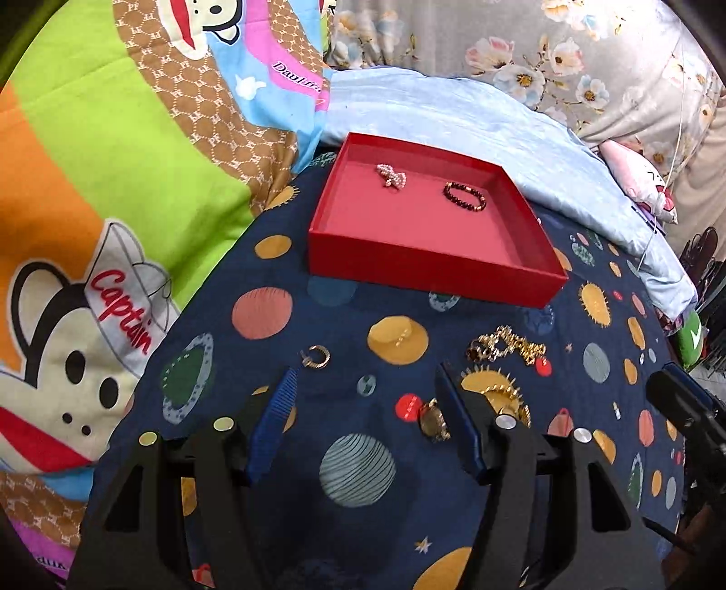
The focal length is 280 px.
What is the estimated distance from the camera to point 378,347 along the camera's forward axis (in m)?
0.206

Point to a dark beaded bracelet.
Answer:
(464, 195)

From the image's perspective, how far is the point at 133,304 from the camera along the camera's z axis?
15.8cm

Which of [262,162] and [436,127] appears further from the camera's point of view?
[436,127]

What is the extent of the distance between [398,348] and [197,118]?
12.13 inches

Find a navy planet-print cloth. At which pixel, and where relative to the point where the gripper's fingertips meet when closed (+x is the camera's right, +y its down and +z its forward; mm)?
[354,472], offset (-5, 76, 18)

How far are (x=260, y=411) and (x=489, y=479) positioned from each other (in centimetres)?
7.5

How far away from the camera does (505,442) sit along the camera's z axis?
64 mm

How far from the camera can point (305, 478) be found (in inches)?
5.59

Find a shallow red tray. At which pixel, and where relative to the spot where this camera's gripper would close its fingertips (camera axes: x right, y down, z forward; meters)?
(426, 268), offset (0.052, -0.056, 0.092)

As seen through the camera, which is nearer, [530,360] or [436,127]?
[530,360]

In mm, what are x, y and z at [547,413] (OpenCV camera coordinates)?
(158, 102, 185)

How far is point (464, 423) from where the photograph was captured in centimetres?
7.9

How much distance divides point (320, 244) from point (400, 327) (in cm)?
9.0

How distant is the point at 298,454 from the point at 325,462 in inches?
0.68

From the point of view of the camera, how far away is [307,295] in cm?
22.6

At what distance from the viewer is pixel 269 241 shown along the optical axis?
0.263 m

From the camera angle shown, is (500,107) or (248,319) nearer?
(248,319)

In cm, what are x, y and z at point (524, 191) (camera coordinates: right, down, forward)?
(27.2, -17.4, 39.1)

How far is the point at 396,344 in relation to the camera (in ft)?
0.686

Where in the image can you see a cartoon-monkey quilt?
(91, 191)
